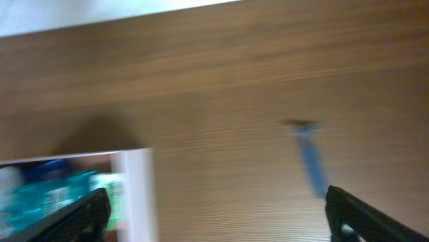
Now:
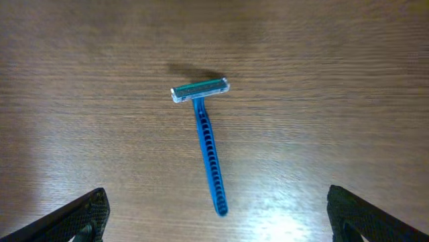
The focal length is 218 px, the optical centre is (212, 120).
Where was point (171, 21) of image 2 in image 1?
[287, 97]
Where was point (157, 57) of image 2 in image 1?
[281, 115]
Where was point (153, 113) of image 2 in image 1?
[281, 143]
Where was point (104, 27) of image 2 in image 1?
[253, 103]
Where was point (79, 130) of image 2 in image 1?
[239, 158]
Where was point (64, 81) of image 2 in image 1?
[231, 131]
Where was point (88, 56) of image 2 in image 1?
[245, 117]
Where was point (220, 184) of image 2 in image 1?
[324, 180]
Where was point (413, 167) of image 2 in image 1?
out of view
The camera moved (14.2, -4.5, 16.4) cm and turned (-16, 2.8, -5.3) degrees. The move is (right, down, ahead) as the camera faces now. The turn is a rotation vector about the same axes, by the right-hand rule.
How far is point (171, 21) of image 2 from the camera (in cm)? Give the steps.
Same point in image 1: (287, 97)
Lens distortion: small
Without the rotation = (287, 97) rotated by (16, -2.8, 5.3) degrees = (285, 40)
Parallax in x = 285 - 171 = 114 px
Pixels from centre = 285 - 212 = 73 px
Depth = (focal length * move right - pixels from centre * move ahead) / parallax = (218 * 14.2 - 73 * 16.4) / 114 = (3095.6 - 1197.2) / 114 = 1898.4 / 114 = 16.7 cm
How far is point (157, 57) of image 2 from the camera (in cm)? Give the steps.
Same point in image 1: (281, 115)
Lens distortion: small
Without the rotation = (281, 115) rotated by (16, -2.8, 5.3) degrees = (275, 59)
Parallax in x = 275 - 157 = 118 px
Pixels from centre = 275 - 212 = 63 px
Depth = (focal length * move right - pixels from centre * move ahead) / parallax = (218 * 14.2 - 63 * 16.4) / 118 = (3095.6 - 1033.2) / 118 = 2062.4 / 118 = 17.5 cm
